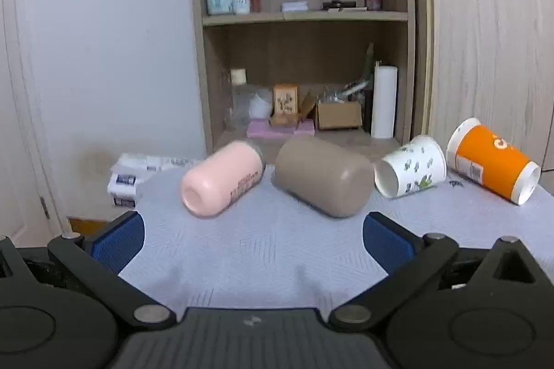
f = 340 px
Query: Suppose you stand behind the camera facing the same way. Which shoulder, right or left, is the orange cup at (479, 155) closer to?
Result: Right.
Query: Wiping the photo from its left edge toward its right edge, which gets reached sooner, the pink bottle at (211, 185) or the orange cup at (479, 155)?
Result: The pink bottle.
